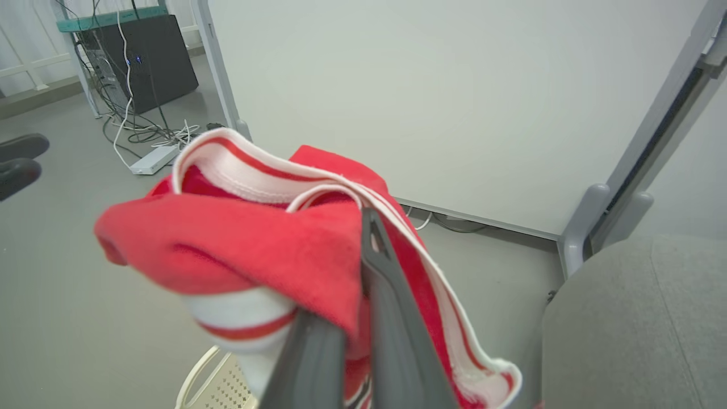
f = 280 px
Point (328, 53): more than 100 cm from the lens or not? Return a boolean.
false
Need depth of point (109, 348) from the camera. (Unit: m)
0.559 m
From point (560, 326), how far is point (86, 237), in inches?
47.7 in
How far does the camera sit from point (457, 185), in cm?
69.6 cm
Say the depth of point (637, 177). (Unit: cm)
52.7 cm
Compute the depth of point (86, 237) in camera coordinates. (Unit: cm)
81.5 cm
